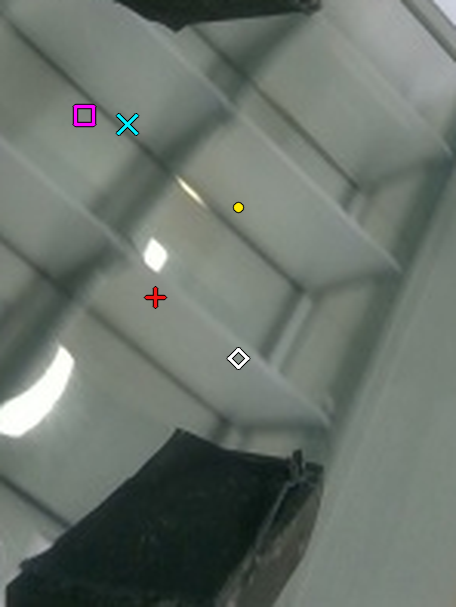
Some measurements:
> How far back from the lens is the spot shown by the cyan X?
It's roughly 0.191 metres from the lens.
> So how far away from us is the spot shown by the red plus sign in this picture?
Depth: 0.154 metres.
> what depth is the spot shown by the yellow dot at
Close to 0.196 metres.
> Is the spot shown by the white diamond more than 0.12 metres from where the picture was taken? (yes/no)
Yes.
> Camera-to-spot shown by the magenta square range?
The depth is 0.188 metres.
